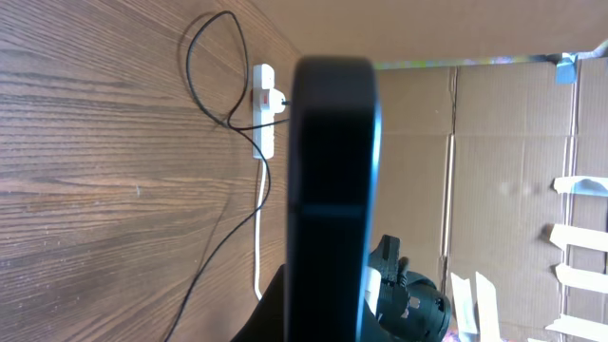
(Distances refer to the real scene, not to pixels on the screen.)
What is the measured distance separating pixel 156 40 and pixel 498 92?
938mm

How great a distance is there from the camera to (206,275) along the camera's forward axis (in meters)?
0.55

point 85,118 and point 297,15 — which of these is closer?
point 85,118

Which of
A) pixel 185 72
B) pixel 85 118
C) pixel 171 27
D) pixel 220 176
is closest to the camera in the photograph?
pixel 85 118

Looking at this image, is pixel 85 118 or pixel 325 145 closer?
pixel 325 145

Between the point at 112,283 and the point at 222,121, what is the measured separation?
316 millimetres

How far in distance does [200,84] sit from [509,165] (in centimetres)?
88.9

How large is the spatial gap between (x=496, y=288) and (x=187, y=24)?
1.06 metres

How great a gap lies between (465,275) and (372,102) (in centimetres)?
108.5

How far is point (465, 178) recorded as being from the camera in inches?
37.59

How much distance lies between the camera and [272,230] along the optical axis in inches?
31.27

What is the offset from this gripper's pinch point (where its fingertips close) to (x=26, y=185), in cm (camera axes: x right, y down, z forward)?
(-26.3, -2.0, 19.4)

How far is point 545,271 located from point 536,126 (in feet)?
1.37

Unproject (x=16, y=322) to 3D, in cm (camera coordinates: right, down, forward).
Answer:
(-27.1, 14.2, 28.8)

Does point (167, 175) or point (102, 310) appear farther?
point (167, 175)

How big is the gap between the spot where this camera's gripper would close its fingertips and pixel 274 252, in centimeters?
74.4

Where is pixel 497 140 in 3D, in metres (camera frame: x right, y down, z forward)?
(0.581, -0.094, 0.925)

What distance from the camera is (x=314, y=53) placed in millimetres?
939

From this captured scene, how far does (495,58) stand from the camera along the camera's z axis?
894 millimetres

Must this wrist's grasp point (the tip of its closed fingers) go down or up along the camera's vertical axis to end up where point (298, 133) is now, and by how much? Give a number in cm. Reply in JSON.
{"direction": "up", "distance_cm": 4.0}

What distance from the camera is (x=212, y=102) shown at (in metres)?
0.54

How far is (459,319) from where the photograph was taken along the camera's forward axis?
96.3 centimetres

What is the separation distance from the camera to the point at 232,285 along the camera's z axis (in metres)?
0.63

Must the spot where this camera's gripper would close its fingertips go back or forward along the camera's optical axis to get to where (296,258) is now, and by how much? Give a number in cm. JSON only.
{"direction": "back", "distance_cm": 4.4}

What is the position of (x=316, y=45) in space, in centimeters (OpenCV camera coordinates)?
(3.4, -36.0, 87.8)

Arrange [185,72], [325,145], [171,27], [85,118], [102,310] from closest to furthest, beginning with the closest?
1. [325,145]
2. [85,118]
3. [102,310]
4. [171,27]
5. [185,72]

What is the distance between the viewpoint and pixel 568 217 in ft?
2.83
